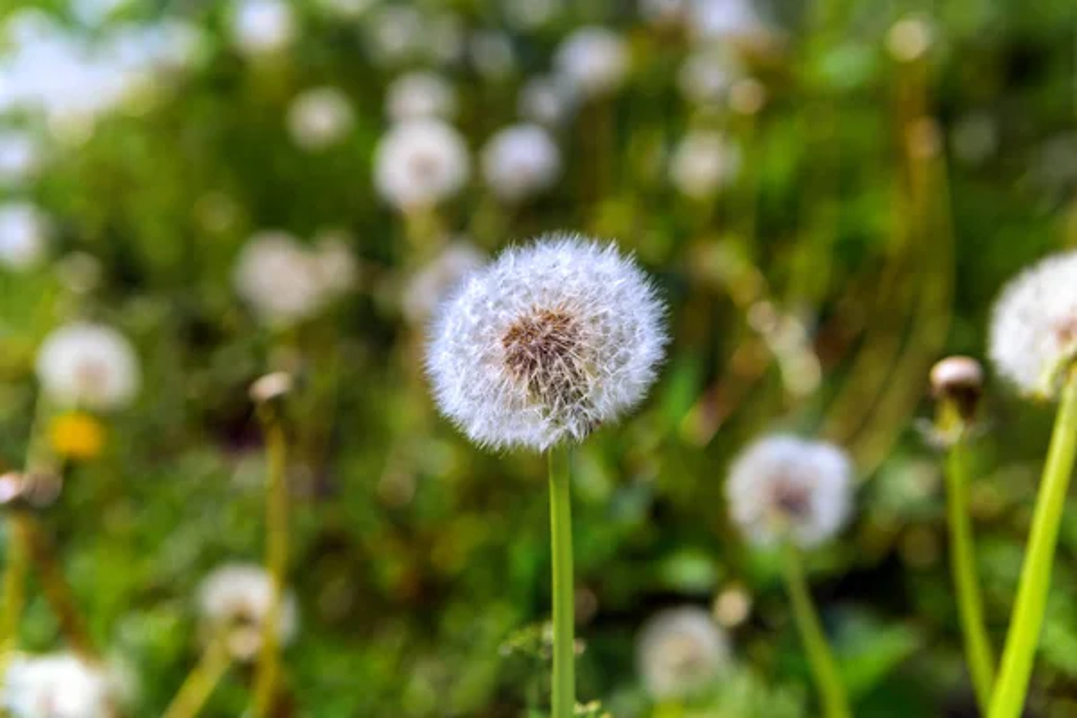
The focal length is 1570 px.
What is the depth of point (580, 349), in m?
0.289
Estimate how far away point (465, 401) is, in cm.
29.5
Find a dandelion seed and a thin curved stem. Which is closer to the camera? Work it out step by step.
Dandelion seed: pixel (546, 343), depth ~ 28.9 cm
Thin curved stem: pixel (968, 575), depth ~ 36.9 cm
Comparison: 28.9 < 36.9
Closer: dandelion seed
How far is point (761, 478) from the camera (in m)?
0.439
